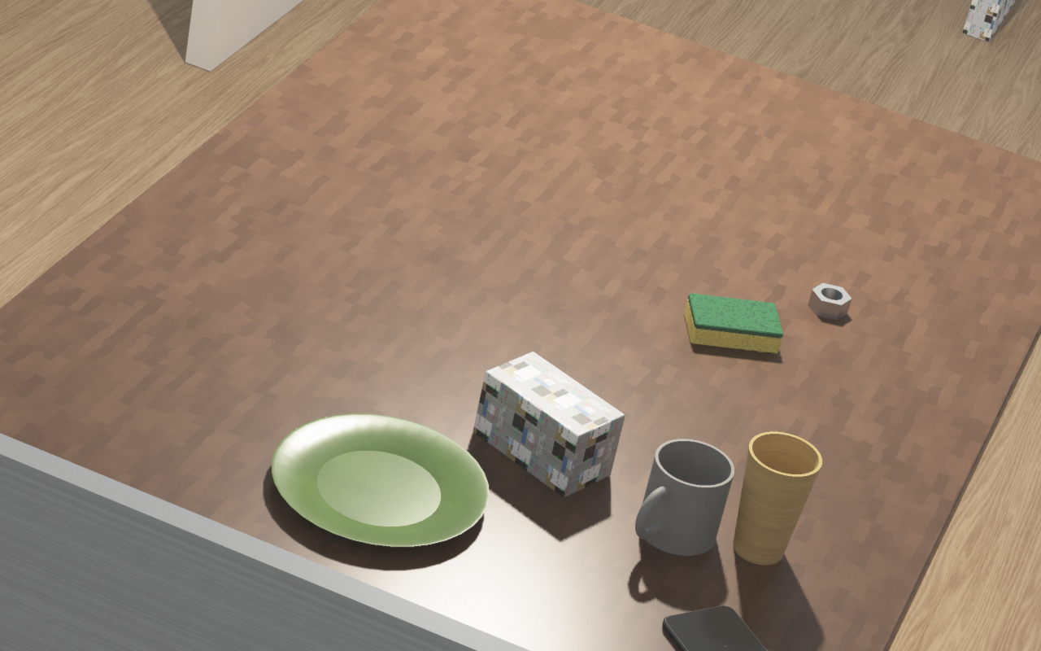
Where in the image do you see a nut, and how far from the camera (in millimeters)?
(829, 301), 2859 millimeters

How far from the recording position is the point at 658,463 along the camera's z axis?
2.433 meters

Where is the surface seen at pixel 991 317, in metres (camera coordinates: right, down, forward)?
(0.526, -0.009, 2.935)

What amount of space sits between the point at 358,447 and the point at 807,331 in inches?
23.03

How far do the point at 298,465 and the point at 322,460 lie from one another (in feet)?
0.105

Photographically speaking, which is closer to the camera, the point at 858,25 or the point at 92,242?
the point at 92,242

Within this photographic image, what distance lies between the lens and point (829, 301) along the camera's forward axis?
9.377ft

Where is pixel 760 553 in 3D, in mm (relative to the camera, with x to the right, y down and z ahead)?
(225, 213, 2458)

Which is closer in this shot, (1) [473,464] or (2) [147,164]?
(1) [473,464]

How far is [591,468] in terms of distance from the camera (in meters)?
2.508

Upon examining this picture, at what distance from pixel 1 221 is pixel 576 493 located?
6.819 ft

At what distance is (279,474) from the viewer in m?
2.423

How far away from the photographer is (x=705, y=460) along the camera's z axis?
248.1 centimetres

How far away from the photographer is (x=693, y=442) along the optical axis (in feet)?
8.119

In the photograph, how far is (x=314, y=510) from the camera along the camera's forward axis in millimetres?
2390

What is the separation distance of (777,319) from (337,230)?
18.95 inches

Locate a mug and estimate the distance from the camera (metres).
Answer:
[685,497], 2.421 metres

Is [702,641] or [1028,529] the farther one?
[1028,529]

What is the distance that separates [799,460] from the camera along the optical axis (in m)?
2.458
